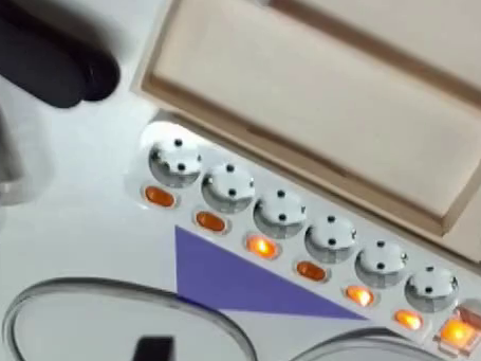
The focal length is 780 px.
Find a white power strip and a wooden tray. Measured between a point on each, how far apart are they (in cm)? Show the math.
White power strip: pixel (442, 300), depth ~ 58.5 cm
Wooden tray: pixel (404, 85), depth ~ 54.0 cm
Offset in the image plane ~ 15.5 cm
Depth offset = 58.5 - 54.0 = 4.5 cm
Distance = sqrt(offset in the image plane**2 + depth offset**2) = sqrt(15.5**2 + 4.5**2) = 16.1 cm
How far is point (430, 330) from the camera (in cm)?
59.2
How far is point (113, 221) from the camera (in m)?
0.63
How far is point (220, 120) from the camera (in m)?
0.56
